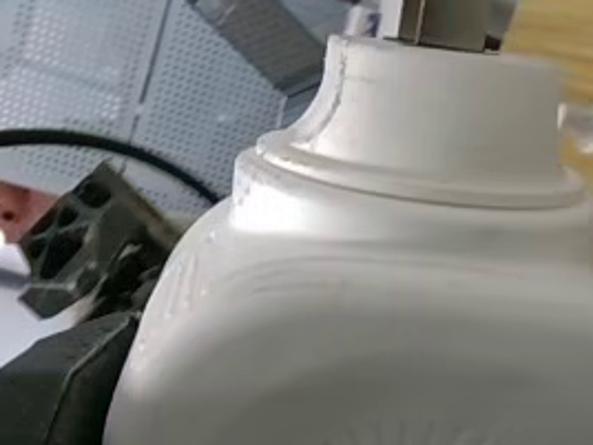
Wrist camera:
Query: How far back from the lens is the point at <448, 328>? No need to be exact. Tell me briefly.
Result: About 3 inches from the camera.
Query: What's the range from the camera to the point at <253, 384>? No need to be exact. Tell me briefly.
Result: It's roughly 3 inches from the lens.
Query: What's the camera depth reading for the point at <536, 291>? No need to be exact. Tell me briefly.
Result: About 3 inches from the camera.
